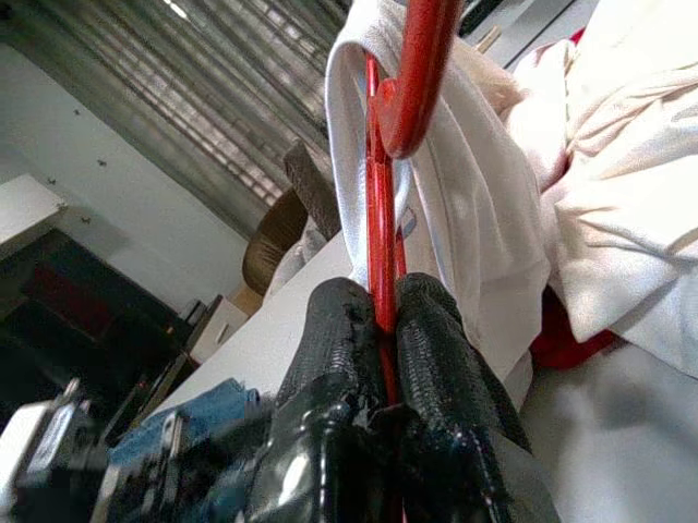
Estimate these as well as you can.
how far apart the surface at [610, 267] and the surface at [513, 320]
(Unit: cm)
4.6 centimetres
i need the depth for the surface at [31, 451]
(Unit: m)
0.182 metres
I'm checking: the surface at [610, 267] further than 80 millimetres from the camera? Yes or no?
yes
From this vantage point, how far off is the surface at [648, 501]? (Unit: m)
0.164 metres
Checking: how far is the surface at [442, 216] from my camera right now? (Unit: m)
0.145 metres
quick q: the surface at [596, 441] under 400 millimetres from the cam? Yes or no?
yes
